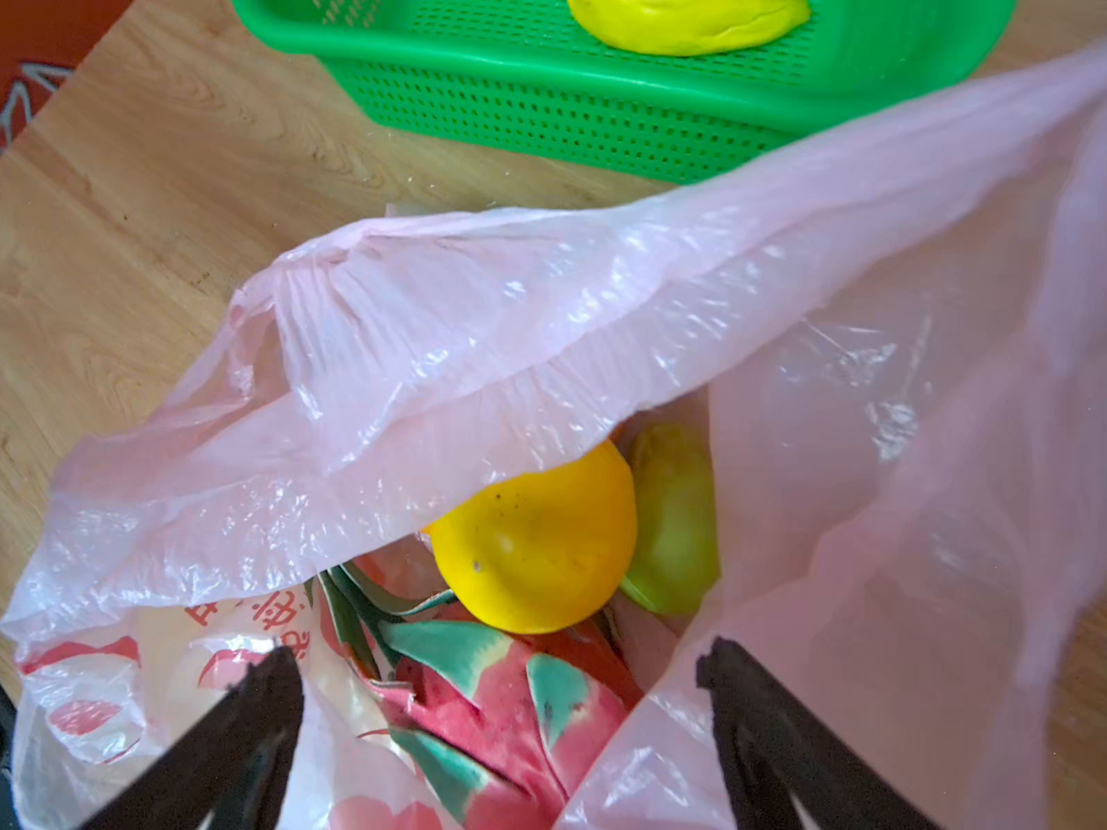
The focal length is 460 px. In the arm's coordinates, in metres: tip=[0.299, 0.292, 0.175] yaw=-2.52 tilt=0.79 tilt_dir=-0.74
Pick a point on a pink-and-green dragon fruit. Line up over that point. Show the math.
Pink-and-green dragon fruit: pixel (488, 704)
Going straight down, the gripper lands at: (539, 624)
Gap right in the picture ≈ -0.020 m
Gap up in the picture ≈ -0.026 m
Picture right, in the arm's axes = (cos(yaw), sin(yaw)) = (cos(-2.52), sin(-2.52)) = (-0.813, -0.582)
Picture up, in the arm's axes = (-sin(yaw), cos(yaw)) = (0.582, -0.813)
Move = gap right × picture right + gap up × picture up = -0.020 × (-0.813, -0.582) + (-0.026) × (0.582, -0.813) = (0.001, 0.033) m
New position = tip + move = (0.299, 0.292) + (0.001, 0.033) = (0.300, 0.325) m
Distance to move = √(0.001² + 0.033²) = 0.033 m
Lined up to begin with (within 0.02 m)? 0.033 ≥ 0.02, so no
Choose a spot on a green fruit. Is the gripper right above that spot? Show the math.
Green fruit: pixel (675, 517)
Going straight down, the gripper lands at: (539, 624)
Gap right in the picture ≈ 0.050 m
Gap up in the picture ≈ 0.033 m
Picture right, in the arm's axes = (cos(yaw), sin(yaw)) = (cos(-2.52), sin(-2.52)) = (-0.813, -0.582)
Picture up, in the arm's axes = (-sin(yaw), cos(yaw)) = (0.582, -0.813)
Move = gap right × picture right + gap up × picture up = 0.050 × (-0.813, -0.582) + 0.033 × (0.582, -0.813) = (-0.021, -0.056) m
New position = tip + move = (0.299, 0.292) + (-0.021, -0.056) = (0.278, 0.236) m
Distance to move = √((-0.021)² + (-0.056)²) = 0.060 m
Lined up (within 0.02 m)? 0.060 ≥ 0.02, so no
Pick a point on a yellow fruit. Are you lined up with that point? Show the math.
Yellow fruit: pixel (535, 547)
Going straight down, the gripper lands at: (539, 624)
Gap right in the picture ≈ 0.001 m
Gap up in the picture ≈ 0.022 m
Picture right, in the arm's axes = (cos(yaw), sin(yaw)) = (cos(-2.52), sin(-2.52)) = (-0.813, -0.582)
Picture up, in the arm's axes = (-sin(yaw), cos(yaw)) = (0.582, -0.813)
Move = gap right × picture right + gap up × picture up = 0.001 × (-0.813, -0.582) + 0.022 × (0.582, -0.813) = (0.012, -0.018) m
New position = tip + move = (0.299, 0.292) + (0.012, -0.018) = (0.311, 0.274) m
Distance to move = √(0.012² + (-0.018)²) = 0.022 m
Lined up (within 0.02 m)? 0.022 ≥ 0.02, so no
